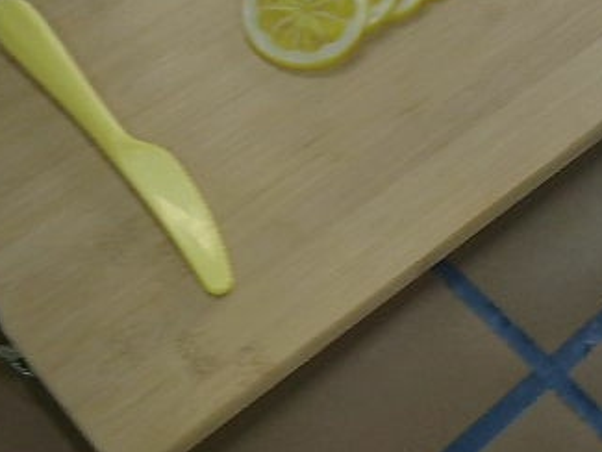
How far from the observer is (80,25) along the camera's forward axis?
41.7 centimetres

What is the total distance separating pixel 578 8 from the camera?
1.407ft

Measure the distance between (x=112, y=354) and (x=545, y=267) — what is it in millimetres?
191

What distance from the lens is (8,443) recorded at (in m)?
0.340

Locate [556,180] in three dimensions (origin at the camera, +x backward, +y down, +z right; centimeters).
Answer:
(-40.3, -2.2, 12.0)

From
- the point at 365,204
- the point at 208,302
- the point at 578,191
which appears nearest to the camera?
the point at 208,302

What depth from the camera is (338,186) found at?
0.378 meters

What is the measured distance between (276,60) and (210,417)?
0.170 m

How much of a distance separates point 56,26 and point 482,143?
203 mm

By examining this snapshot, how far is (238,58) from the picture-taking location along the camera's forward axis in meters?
0.409

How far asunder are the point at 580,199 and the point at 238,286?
167mm

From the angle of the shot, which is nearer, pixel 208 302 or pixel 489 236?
pixel 208 302

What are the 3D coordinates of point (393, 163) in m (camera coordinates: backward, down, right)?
(-0.384, -0.027, 0.041)

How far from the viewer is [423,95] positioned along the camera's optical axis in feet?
1.319

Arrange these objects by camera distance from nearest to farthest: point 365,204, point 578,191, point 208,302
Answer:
point 208,302 → point 365,204 → point 578,191

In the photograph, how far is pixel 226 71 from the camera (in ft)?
1.331

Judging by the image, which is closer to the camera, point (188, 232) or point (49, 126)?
point (188, 232)

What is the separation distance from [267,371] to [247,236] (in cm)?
6.0

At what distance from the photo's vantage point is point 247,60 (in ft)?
1.342

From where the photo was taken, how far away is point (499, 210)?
38.3 cm

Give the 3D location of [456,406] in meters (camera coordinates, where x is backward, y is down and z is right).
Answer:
(-0.349, 0.075, 0.064)

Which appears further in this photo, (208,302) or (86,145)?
(86,145)

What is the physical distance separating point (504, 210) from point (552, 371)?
0.250 ft
